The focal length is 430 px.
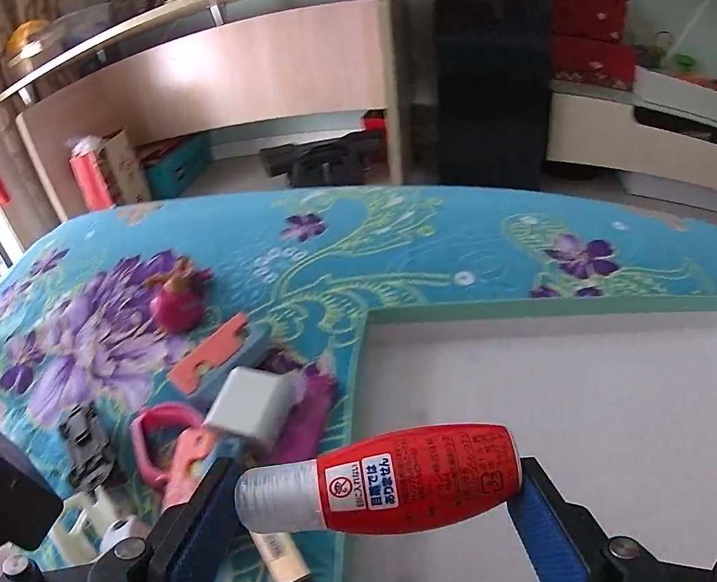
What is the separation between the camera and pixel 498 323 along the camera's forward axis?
26.3 centimetres

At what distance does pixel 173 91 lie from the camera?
1404 millimetres

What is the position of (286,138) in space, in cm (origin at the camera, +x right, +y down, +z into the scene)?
(-29.7, -63.8, 166.6)

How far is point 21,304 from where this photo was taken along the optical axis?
0.39 metres

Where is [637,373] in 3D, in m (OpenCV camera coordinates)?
(0.182, 0.048, 0.229)

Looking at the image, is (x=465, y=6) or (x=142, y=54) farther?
(x=142, y=54)

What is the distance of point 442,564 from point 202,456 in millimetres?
130

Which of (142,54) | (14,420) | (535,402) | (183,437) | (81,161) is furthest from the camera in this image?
(142,54)

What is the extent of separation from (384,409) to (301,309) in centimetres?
11.1

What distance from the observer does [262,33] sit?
122.5cm

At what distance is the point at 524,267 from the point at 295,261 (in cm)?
18.8

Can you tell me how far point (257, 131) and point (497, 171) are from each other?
3.275 feet

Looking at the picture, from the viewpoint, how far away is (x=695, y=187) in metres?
1.12

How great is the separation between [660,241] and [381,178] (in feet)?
3.56

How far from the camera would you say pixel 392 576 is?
165 mm

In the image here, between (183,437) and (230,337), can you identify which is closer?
(183,437)

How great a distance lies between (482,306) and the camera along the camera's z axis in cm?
25.7

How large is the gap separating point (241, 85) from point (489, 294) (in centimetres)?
140.7

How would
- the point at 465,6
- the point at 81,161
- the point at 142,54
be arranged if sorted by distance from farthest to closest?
1. the point at 142,54
2. the point at 81,161
3. the point at 465,6

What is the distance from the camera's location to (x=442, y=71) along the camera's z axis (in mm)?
1081

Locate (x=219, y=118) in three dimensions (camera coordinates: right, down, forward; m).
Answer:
(-0.529, -0.676, 1.470)

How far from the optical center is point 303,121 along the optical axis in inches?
63.09

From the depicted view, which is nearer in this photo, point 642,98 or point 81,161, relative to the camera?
point 642,98
